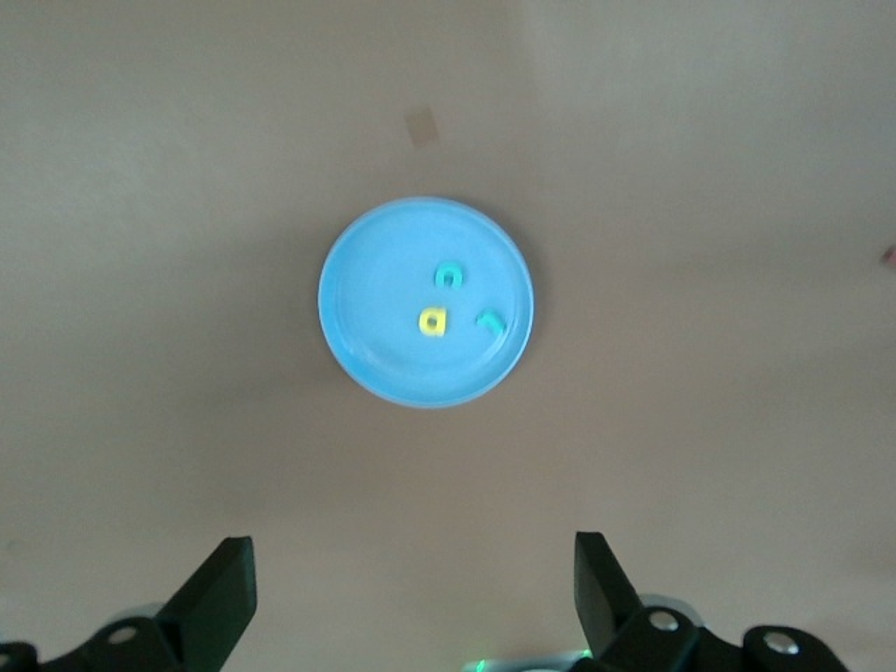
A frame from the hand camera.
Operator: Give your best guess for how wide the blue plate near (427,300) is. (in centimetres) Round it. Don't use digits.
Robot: Twenty centimetres
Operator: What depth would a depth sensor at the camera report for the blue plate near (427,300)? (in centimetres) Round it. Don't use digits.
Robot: Fifty-two centimetres
